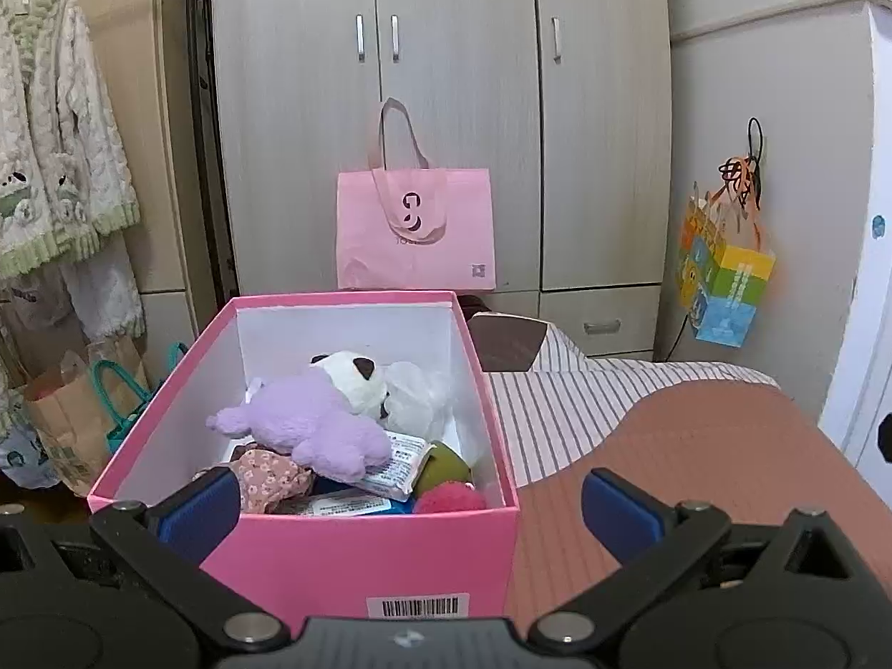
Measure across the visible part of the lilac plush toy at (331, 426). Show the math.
Physical size ≈ 9.9 cm
Edges: (252, 394), (391, 450)
Size in the image = √((391 − 252)² + (450 − 394)²) = 150 px
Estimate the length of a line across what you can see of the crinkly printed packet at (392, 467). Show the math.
Physical size ≈ 4.5 cm
Edges: (379, 496), (409, 435)
Size in the image = √((409 − 379)² + (496 − 435)²) = 68 px
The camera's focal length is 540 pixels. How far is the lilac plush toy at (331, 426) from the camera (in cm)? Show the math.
Distance from the camera = focal length × physical size / size in the image = 540 × 9.9 / 150 = 35.6 cm
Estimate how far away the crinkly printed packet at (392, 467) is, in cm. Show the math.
Distance from the camera = focal length × physical size / size in the image = 540 × 4.5 / 68 = 35.7 cm
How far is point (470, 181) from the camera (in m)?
1.039
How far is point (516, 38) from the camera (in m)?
0.996
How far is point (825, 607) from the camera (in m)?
0.052
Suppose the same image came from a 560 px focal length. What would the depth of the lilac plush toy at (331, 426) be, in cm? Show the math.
Distance from the camera = focal length × physical size / size in the image = 560 × 9.9 / 150 = 37.0 cm
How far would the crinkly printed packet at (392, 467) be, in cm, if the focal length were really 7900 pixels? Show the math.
Distance from the camera = focal length × physical size / size in the image = 7900 × 4.5 / 68 = 522.8 cm
